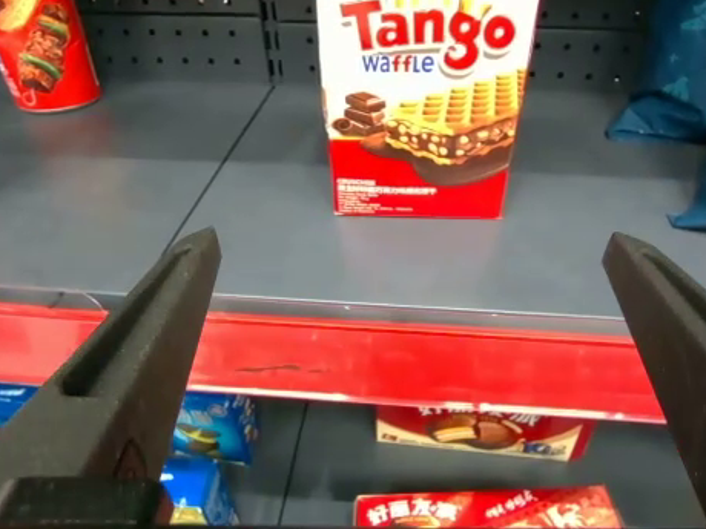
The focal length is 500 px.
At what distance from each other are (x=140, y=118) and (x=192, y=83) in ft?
0.278

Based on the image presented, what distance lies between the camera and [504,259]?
276 mm

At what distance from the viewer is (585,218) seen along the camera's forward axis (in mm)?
304

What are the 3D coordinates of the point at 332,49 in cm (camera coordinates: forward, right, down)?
(24.9, -1.0, -10.7)

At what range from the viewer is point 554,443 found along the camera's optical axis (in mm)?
617

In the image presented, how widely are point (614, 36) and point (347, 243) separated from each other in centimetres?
33.8

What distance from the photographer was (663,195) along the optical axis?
31.9 centimetres

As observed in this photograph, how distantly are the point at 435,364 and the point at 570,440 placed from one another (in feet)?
1.529

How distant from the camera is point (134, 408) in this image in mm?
80

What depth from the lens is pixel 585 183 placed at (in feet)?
1.104

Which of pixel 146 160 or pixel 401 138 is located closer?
pixel 401 138

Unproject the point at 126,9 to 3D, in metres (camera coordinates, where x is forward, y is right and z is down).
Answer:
(0.459, -0.203, -0.230)

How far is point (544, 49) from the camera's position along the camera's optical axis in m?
0.448

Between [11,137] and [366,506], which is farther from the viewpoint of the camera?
[366,506]

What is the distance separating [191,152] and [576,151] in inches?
11.43

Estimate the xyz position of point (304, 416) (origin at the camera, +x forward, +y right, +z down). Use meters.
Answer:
(0.691, -0.065, 0.208)

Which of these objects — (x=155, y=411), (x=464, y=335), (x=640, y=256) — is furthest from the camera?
(x=464, y=335)

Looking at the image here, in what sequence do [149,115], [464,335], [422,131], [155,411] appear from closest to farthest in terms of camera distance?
1. [155,411]
2. [464,335]
3. [422,131]
4. [149,115]

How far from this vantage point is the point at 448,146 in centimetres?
28.4

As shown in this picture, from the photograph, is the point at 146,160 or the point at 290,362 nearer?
the point at 290,362

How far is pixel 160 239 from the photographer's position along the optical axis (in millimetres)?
296

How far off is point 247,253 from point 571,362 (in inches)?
7.04

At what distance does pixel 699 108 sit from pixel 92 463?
0.418 m
